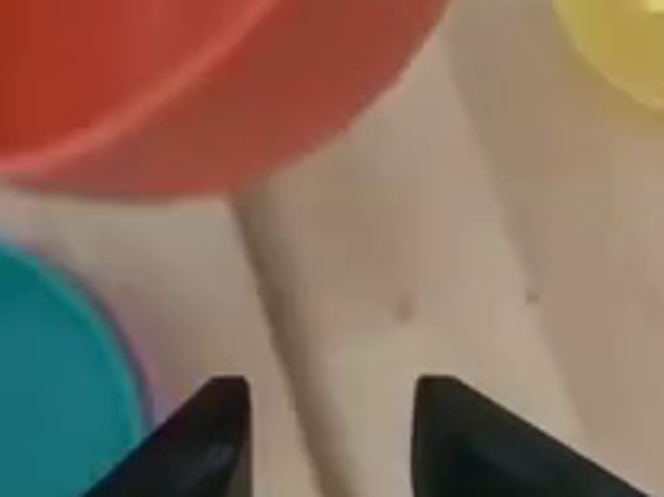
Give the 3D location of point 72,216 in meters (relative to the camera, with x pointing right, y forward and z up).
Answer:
(-0.110, 0.431, 0.013)

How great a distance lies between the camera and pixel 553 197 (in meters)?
0.436

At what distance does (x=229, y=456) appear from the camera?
0.276ft

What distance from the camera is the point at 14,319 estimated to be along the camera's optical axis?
378 millimetres

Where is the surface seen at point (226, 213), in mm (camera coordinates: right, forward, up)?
(-44, 421, 14)

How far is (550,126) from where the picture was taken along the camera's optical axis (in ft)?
1.445

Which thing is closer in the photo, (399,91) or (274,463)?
(274,463)

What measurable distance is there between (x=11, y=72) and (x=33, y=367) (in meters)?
0.164

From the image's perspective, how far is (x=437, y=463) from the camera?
9.8 centimetres

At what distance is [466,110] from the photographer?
448 millimetres

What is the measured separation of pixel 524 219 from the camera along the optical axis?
0.437m

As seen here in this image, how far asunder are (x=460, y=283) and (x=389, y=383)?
0.167ft

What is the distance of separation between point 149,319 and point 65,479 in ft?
0.240

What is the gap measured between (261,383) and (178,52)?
0.188 meters

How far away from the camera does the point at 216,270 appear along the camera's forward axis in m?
0.417

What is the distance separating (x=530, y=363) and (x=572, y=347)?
0.018 meters

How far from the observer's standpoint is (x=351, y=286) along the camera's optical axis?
44.7 centimetres

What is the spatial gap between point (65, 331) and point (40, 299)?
0.015 metres

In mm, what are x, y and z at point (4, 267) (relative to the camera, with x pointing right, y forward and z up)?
(-114, 353, -7)
